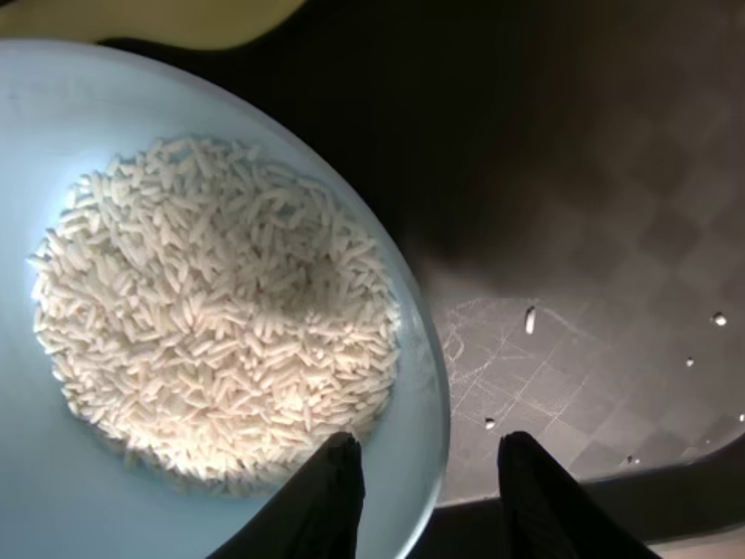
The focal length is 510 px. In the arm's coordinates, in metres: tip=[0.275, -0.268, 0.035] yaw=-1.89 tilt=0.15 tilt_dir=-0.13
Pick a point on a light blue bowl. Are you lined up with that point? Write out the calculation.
Light blue bowl: at (39, 106)
Where the gripper would land: (419, 449)
Gap right in the image ≈ -0.072 m
Gap up in the image ≈ 0.062 m
Image right, in the arm's axes = (cos(yaw), sin(yaw)) = (cos(-1.89), sin(-1.89)) = (-0.314, -0.949)
Image up, in the arm's axes = (-sin(yaw), cos(yaw)) = (0.949, -0.314)
Move = gap right · image right + gap up · image up = -0.072 · (-0.314, -0.949) + 0.062 · (0.949, -0.314) = (0.081, 0.049) m
New position = tip + move = (0.275, -0.268) + (0.081, 0.049) = (0.356, -0.219) m
Distance to move = √(0.081² + 0.049²) = 0.095 m
Lined up (within 0.02 m)? 0.095 ≥ 0.02, so no
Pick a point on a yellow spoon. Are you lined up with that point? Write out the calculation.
Yellow spoon: at (191, 24)
Where the gripper would land: (419, 449)
Gap right in the image ≈ -0.047 m
Gap up in the image ≈ 0.079 m
Image right, in the arm's axes = (cos(yaw), sin(yaw)) = (cos(-1.89), sin(-1.89)) = (-0.314, -0.949)
Image up, in the arm's axes = (-sin(yaw), cos(yaw)) = (0.949, -0.314)
Move = gap right · image right + gap up · image up = -0.047 · (-0.314, -0.949) + 0.079 · (0.949, -0.314) = (0.090, 0.020) m
New position = tip + move = (0.275, -0.268) + (0.090, 0.020) = (0.365, -0.248) m
Distance to move = √(0.090² + 0.020²) = 0.092 m
Lined up (within 0.02 m)? 0.092 ≥ 0.02, so no
